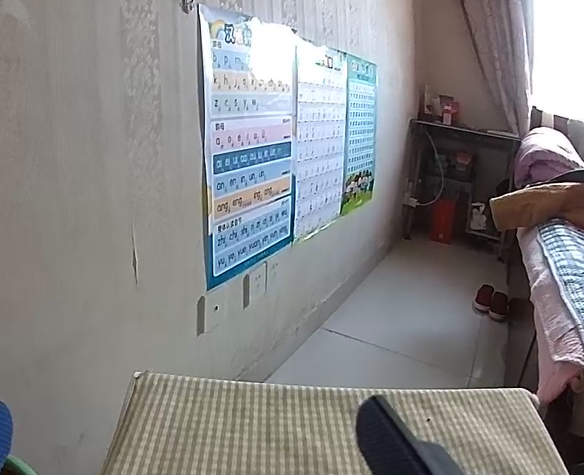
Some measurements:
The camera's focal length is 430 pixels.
Quick one: depth of the spot at pixel (426, 286)?
=> About 78.0 in
What is the distance between the camera and the spot at pixel (112, 459)?
=> About 14.5 in
What's the distance to the spot at pixel (462, 347) from the camera position?
=> About 58.6 in
What's the depth of the spot at pixel (219, 272) in this frame?
=> About 36.2 in
Give me the range from the camera to the spot at pixel (175, 231).
=> About 30.1 in
Distance from camera: which is greater, the spot at pixel (520, 456) or the spot at pixel (417, 98)?
=> The spot at pixel (417, 98)
Estimate the real-world distance between the spot at pixel (112, 459) and the spot at pixel (219, 272).
=> About 22.5 in
What's the 3D distance the spot at pixel (426, 286) to the spot at pixel (417, 98)?
=> About 50.4 in
